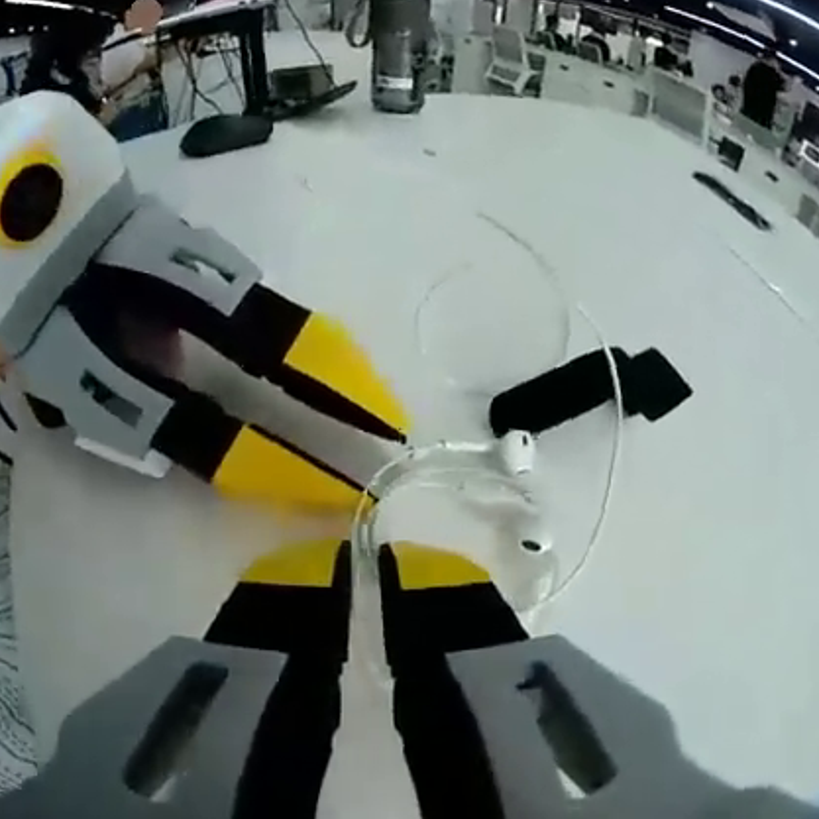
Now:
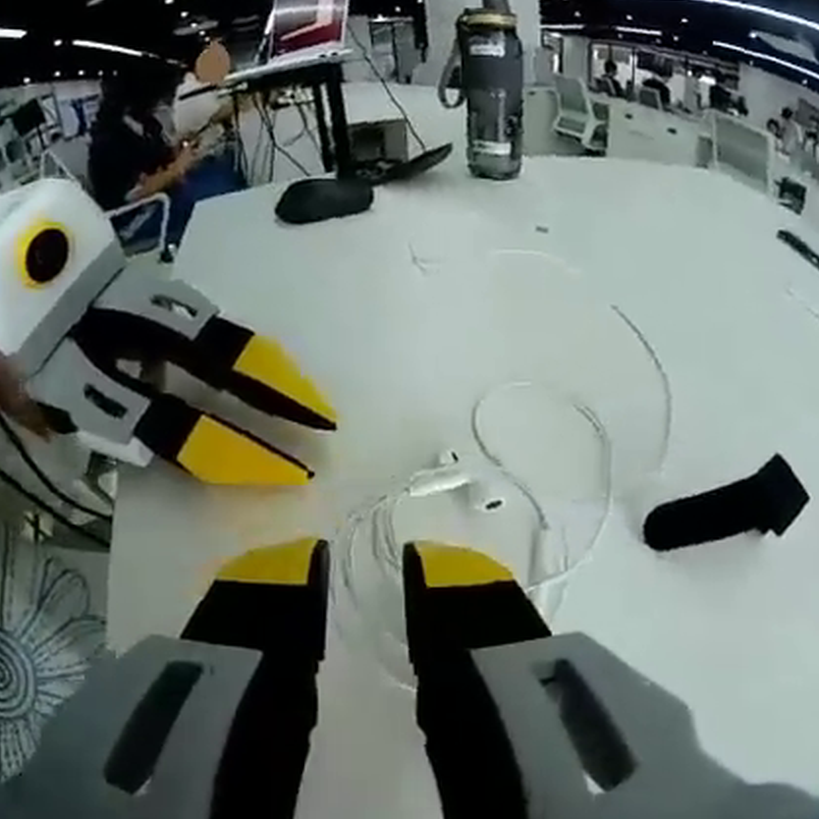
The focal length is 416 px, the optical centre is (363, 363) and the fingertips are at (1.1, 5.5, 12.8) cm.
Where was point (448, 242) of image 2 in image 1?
[340, 168]
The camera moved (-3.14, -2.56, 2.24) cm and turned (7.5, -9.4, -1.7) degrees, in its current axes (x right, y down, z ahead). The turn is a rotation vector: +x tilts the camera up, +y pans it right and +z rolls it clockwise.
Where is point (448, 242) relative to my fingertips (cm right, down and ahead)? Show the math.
In image 1: (340, 168)
Lens distortion: too large to triangulate
Depth by eye ≈ 32.4 cm
Right of the camera ≈ 6.9 cm
Down from the camera ≈ -9.8 cm
Offset = (right, down, depth) - fingertips = (6.9, -9.8, 32.4) - (1.1, 5.5, 12.8) = (5.8, -15.3, 19.6) cm
Between the fingers? no
